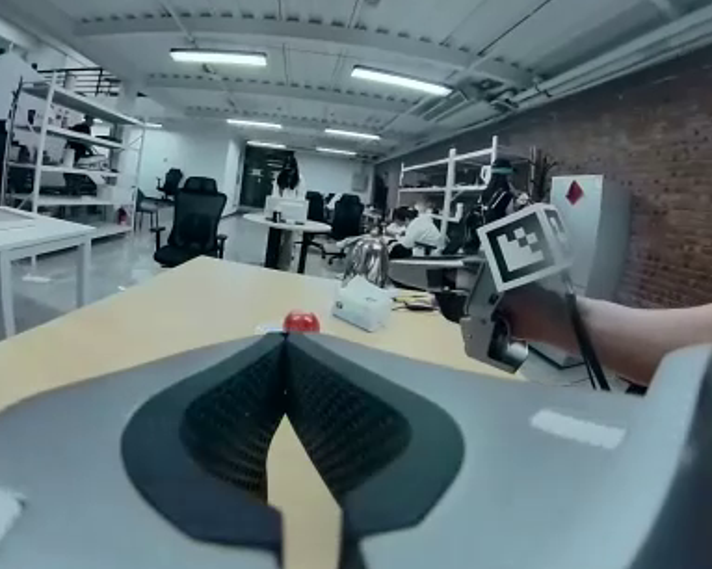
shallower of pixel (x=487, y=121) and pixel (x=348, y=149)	pixel (x=487, y=121)
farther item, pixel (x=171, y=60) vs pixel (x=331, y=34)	pixel (x=171, y=60)
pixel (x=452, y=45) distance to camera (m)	2.36
